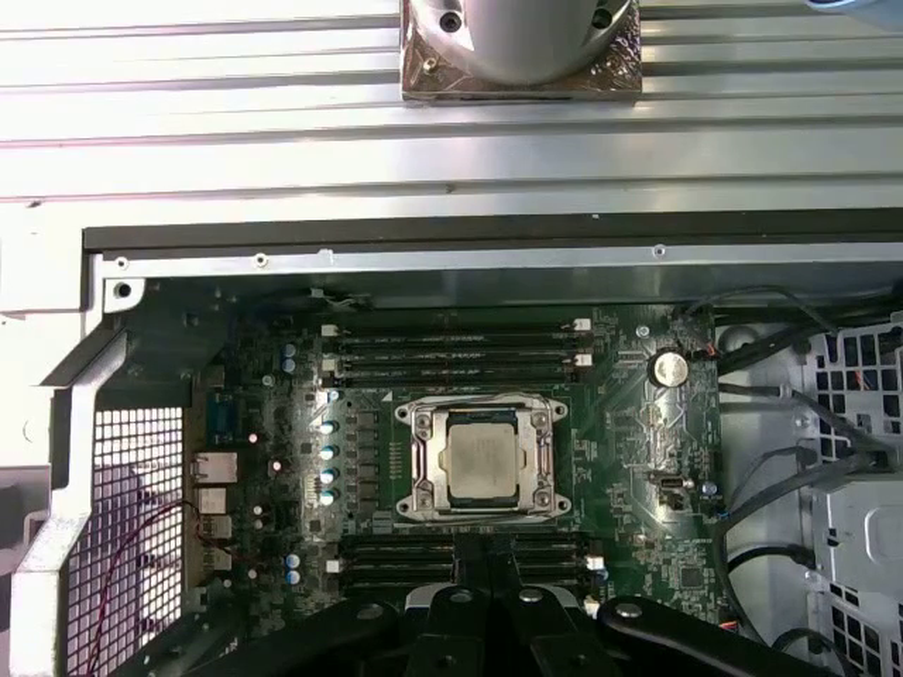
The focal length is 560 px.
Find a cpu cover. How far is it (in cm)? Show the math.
Location: (421, 467)
Edge pixels: (412, 457), (553, 457)
Span in pixels = 553 - 412 = 141 px
Physical span ≈ 8.3 cm
Depth = focal length · physical span / span in pixels = 560 · 8.3 / 141 = 33.0 cm
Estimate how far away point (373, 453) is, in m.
0.330
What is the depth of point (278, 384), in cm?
34.0
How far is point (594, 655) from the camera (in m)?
0.092
